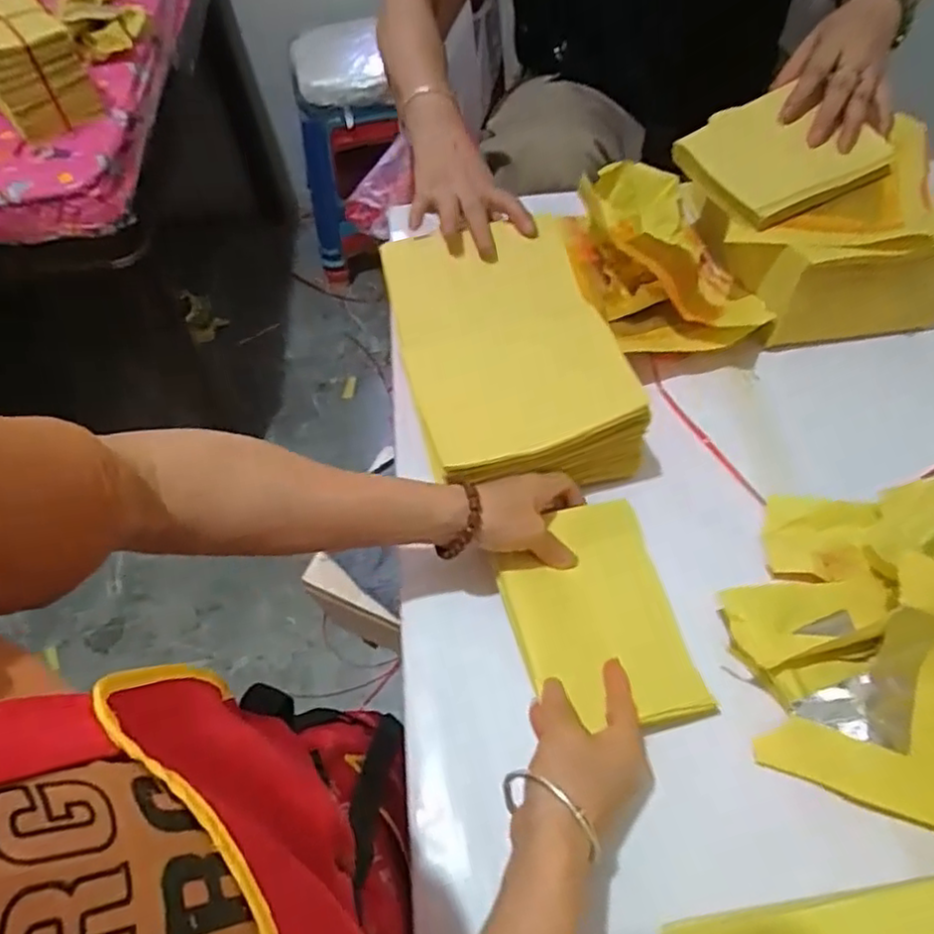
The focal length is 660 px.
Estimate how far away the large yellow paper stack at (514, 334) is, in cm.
56.1
